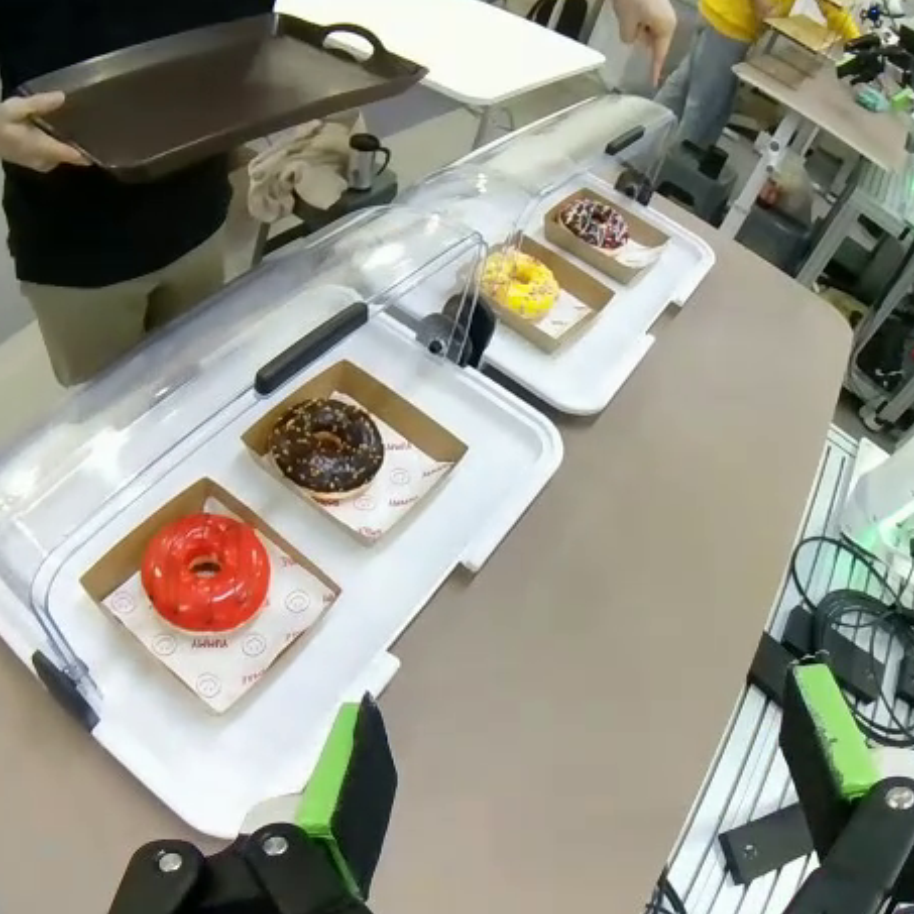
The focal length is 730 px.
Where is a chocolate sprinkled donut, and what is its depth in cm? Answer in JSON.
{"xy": [325, 444], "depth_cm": 57.5}
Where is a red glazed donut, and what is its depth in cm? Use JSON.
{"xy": [204, 574], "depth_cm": 49.0}
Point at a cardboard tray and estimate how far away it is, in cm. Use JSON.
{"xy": [644, 233], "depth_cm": 95.5}
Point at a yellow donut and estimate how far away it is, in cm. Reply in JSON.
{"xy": [517, 281], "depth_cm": 78.5}
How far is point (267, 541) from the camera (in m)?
0.516
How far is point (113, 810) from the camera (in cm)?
39.1
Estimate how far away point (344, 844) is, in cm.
10.0
